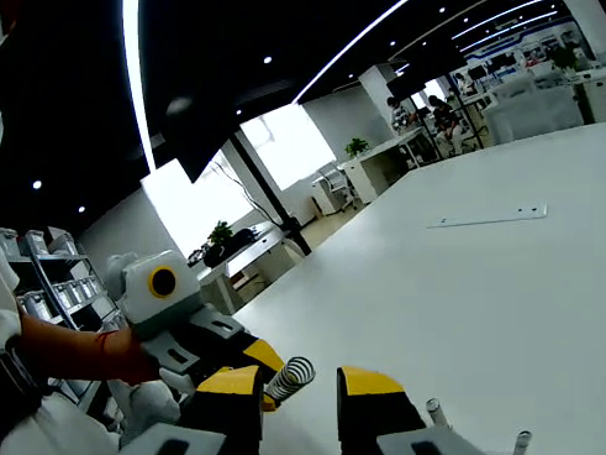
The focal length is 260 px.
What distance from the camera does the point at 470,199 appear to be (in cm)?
56.1

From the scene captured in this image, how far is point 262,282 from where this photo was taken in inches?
131.73

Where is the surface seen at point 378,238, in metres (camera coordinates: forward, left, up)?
(0.705, -0.210, -0.028)

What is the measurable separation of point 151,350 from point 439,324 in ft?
1.11

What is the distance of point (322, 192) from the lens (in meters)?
4.97

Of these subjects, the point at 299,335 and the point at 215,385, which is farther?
the point at 299,335

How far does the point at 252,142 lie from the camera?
16.594 ft

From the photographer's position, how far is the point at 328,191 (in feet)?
16.07

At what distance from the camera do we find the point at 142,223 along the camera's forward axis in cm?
403.3

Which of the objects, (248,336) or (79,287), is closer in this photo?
(248,336)

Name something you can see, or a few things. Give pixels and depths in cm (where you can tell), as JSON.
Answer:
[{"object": "spring", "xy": [291, 376]}, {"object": "white power strip", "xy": [485, 216], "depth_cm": 45.0}]

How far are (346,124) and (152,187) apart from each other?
449.9 cm

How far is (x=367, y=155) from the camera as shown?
3.78 metres

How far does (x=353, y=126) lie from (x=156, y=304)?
21.168 ft

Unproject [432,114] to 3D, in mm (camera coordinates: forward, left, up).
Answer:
(3777, -2203, 1975)

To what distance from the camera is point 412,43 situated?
4.69 m

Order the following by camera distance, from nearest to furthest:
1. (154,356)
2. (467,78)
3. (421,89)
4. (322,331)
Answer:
(154,356), (322,331), (421,89), (467,78)

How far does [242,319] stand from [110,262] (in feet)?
1.86
